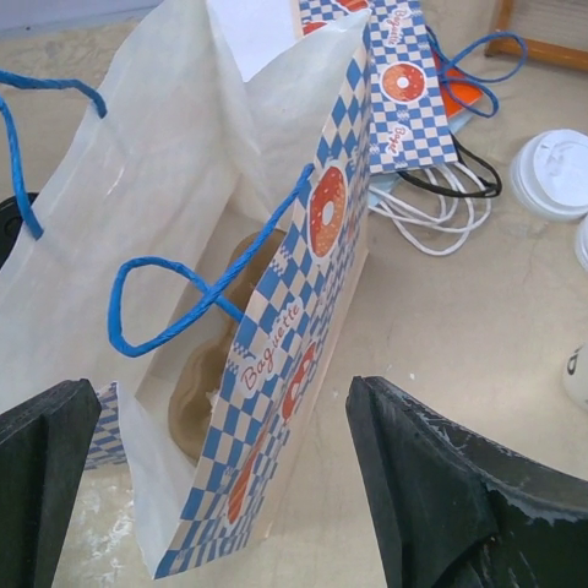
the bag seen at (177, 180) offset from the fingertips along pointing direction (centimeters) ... 23
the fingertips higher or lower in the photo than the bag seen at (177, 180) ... lower
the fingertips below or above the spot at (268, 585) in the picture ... above
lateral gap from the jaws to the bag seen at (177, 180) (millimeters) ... 45 to the left
